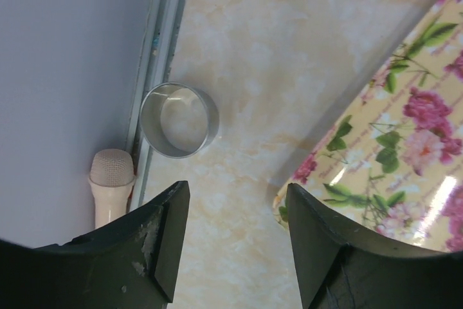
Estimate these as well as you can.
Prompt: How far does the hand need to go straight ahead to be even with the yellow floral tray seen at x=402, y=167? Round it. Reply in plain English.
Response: In the pointing direction, the distance still to close between the jaws and the yellow floral tray is 7 centimeters.

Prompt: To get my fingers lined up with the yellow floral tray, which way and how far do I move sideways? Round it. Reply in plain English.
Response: To be in line with the yellow floral tray, the fingertips should slide 15 centimeters right.

